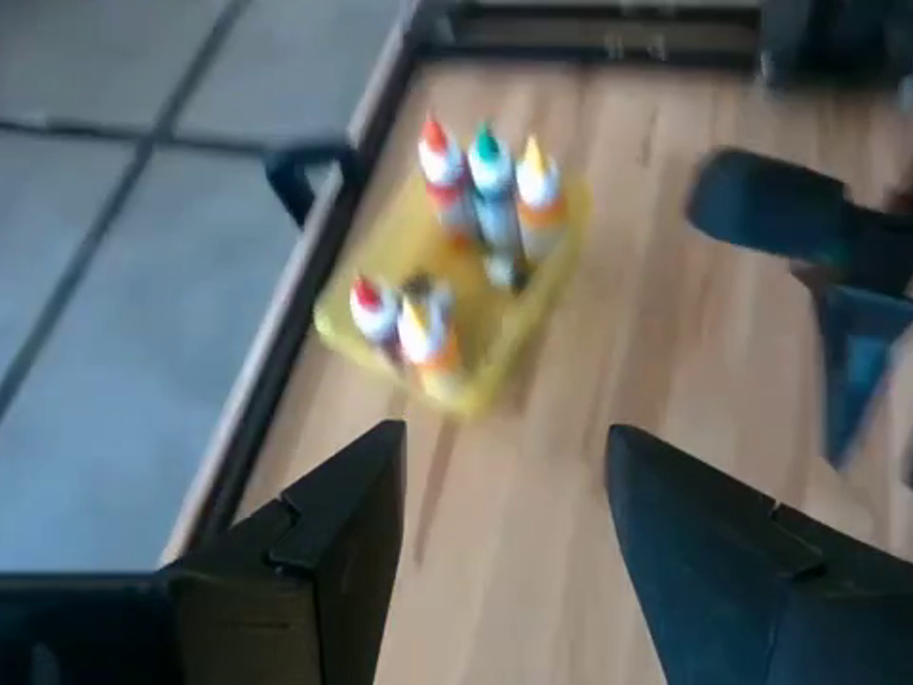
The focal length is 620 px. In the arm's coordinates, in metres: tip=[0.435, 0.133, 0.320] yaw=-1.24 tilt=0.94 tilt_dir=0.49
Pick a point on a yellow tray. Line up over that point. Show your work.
Yellow tray: pixel (446, 259)
Spot straight below the gripper: (589, 657)
Gap right in the image ≈ -0.080 m
Gap up in the image ≈ 0.287 m
Image right, in the arm's axes = (cos(yaw), sin(yaw)) = (cos(-1.24), sin(-1.24)) = (0.325, -0.946)
Image up, in the arm's axes = (-sin(yaw), cos(yaw)) = (0.946, 0.325)
Move = gap right × image right + gap up × image up = -0.080 × (0.325, -0.946) + 0.287 × (0.946, 0.325) = (0.246, 0.169) m
Goal = tip + move = (0.435, 0.133) + (0.246, 0.169) = (0.681, 0.302) m
Distance to move = √(0.246² + 0.169²) = 0.298 m
Lined up already (within 0.02 m)? 0.298 ≥ 0.02, so no
